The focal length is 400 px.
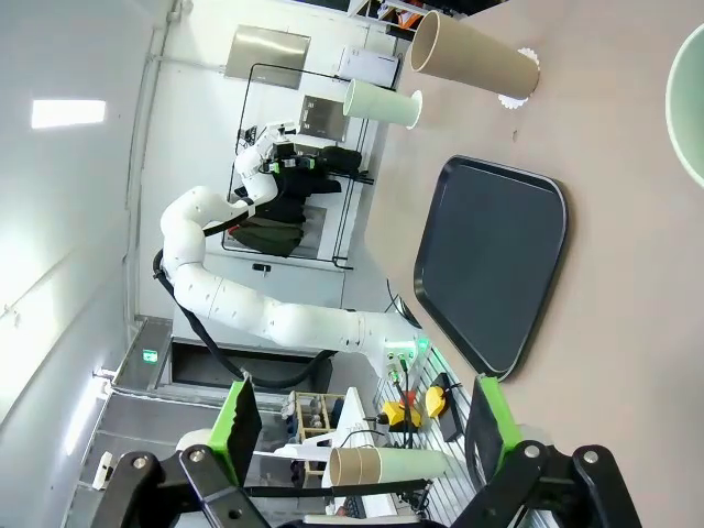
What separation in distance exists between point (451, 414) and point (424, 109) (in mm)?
664

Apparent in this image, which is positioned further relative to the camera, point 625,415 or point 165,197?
point 165,197

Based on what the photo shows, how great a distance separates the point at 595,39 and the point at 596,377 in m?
0.369

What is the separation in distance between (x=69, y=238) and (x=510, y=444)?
3.148m

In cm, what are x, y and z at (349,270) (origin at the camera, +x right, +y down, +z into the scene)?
(-6.7, -7.3, 453.0)

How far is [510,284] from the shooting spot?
477mm

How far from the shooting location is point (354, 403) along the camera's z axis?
1302 millimetres

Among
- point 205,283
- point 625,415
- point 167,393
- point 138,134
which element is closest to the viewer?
point 625,415

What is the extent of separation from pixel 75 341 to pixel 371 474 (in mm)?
3007

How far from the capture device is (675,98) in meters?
0.127

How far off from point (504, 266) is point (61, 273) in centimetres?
291.5

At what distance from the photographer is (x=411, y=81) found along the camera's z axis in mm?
904

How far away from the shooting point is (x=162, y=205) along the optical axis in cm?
390.0

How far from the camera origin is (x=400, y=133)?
94.0 centimetres

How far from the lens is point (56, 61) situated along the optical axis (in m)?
1.628

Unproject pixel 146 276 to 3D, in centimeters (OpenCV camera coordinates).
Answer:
(-237.5, 0.2, 413.8)

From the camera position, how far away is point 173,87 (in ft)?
11.456

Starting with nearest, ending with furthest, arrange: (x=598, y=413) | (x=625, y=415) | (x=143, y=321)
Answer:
(x=625, y=415) → (x=598, y=413) → (x=143, y=321)

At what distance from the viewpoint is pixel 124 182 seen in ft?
10.766

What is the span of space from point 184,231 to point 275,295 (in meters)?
3.645

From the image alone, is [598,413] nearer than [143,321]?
Yes

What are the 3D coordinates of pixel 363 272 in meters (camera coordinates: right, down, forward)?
(0.085, -0.043, 4.037)

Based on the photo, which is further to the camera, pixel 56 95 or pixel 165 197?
pixel 165 197
